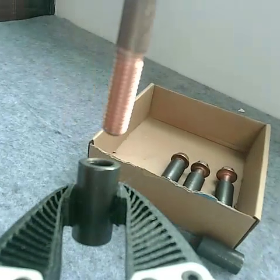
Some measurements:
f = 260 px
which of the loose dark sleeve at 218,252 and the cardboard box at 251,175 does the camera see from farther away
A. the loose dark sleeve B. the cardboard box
B

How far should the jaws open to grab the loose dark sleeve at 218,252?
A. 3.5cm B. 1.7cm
B

